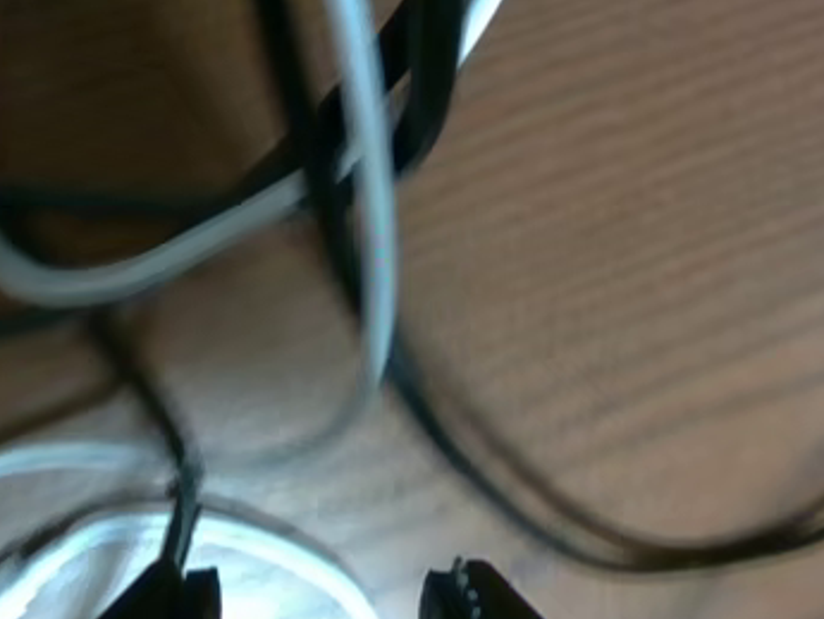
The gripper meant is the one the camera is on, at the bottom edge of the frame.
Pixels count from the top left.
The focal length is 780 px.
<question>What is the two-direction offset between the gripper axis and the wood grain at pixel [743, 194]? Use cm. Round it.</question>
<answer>right 10; up 2</answer>
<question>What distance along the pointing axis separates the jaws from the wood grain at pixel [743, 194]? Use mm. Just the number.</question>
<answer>106</answer>
